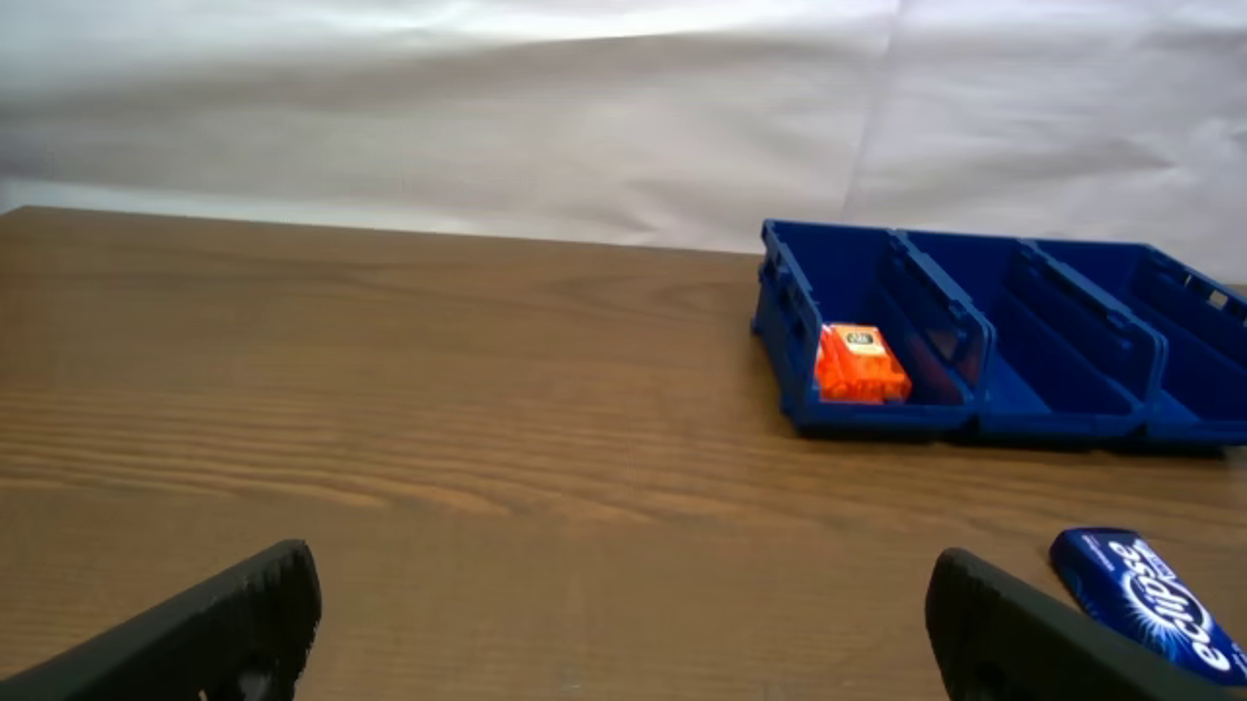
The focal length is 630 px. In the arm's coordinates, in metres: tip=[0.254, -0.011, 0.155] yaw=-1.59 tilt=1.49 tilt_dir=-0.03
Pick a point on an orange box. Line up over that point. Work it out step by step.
Orange box: pixel (860, 372)
Where the gripper would land: below the picture
Gap right in the picture ≈ 0.143 m
Gap up in the picture ≈ 0.260 m
Picture right, in the arm's axes = (cos(yaw), sin(yaw)) = (cos(-1.59), sin(-1.59)) = (-0.019, -1.000)
Picture up, in the arm's axes = (-sin(yaw), cos(yaw)) = (1.000, -0.019)
Move = gap right · picture right + gap up · picture up = 0.143 · (-0.019, -1.000) + 0.260 · (1.000, -0.019) = (0.257, -0.148) m
Goal = tip + move = (0.254, -0.011) + (0.257, -0.148) = (0.511, -0.159) m
Distance to move = √(0.257² + (-0.148)²) = 0.297 m
Already lined up (within 0.02 m)? 0.297 ≥ 0.02, so no
